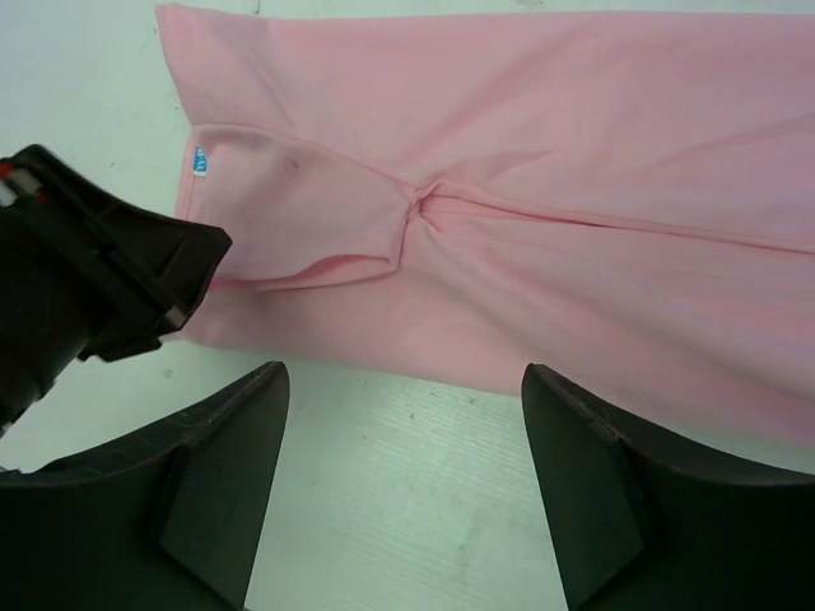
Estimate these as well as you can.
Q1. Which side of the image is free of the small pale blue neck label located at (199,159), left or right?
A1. right

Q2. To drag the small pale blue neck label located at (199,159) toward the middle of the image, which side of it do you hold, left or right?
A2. right

